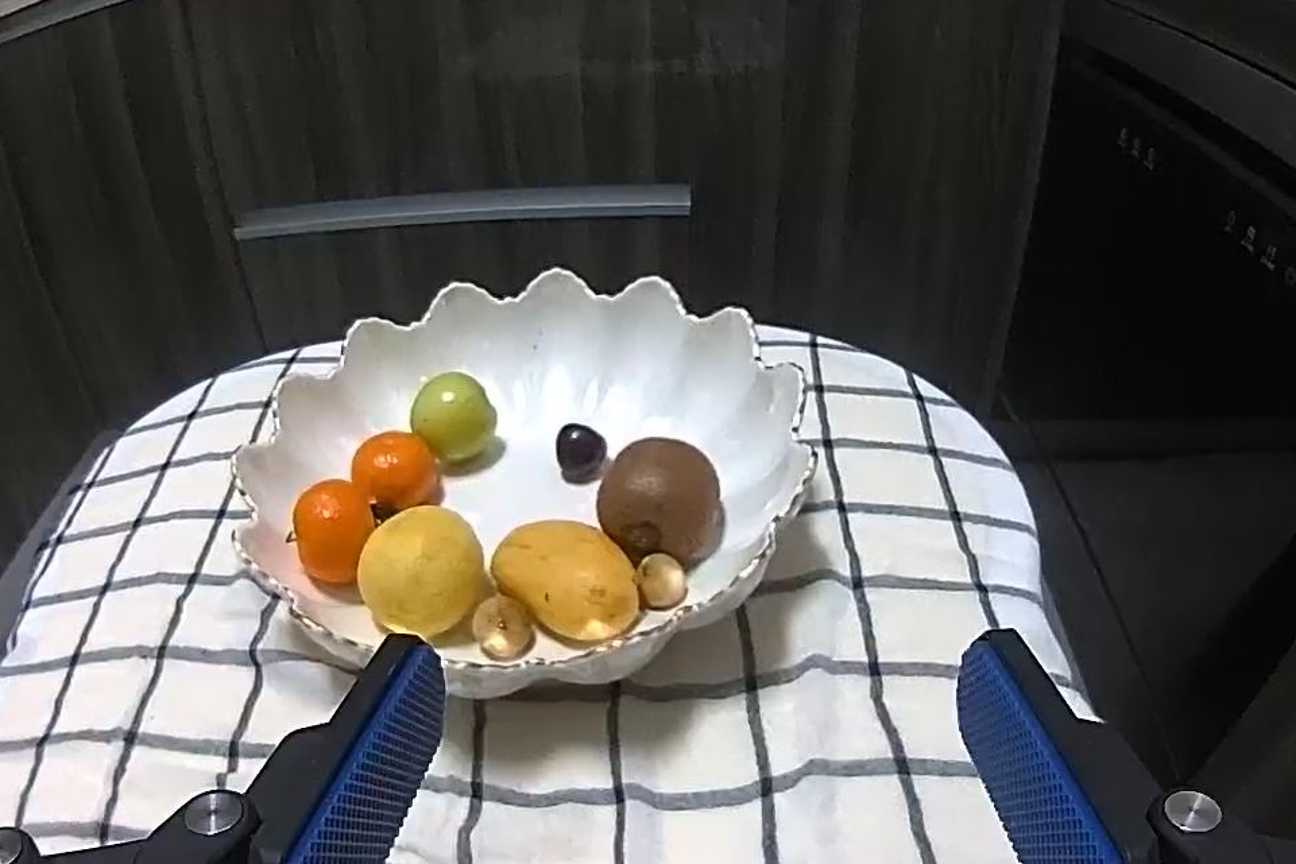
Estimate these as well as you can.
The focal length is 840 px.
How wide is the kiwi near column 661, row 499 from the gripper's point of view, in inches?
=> 2.3 in, roughly.
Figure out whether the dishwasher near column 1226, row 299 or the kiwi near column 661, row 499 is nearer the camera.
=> The kiwi is in front.
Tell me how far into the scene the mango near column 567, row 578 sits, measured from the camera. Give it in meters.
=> 0.351 m from the camera.
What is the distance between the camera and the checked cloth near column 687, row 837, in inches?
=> Approximately 11.6 in.
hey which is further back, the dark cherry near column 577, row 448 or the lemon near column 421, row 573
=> the dark cherry
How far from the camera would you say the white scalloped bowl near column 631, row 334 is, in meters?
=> It's roughly 0.497 m from the lens.
